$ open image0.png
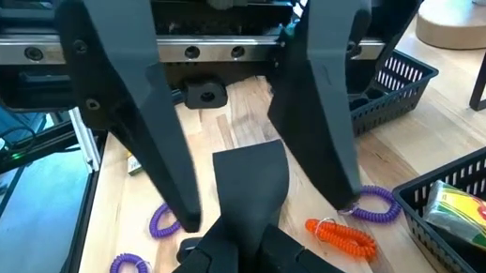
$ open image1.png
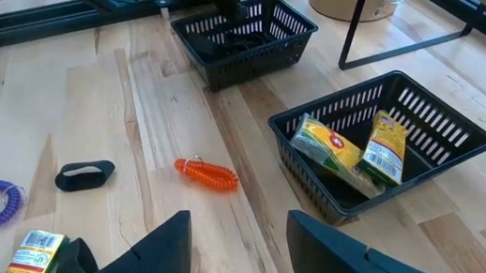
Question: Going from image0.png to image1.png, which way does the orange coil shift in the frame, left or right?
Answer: left

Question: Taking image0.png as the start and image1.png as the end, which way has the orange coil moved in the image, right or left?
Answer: left

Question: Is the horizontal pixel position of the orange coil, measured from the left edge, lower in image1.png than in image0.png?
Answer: yes

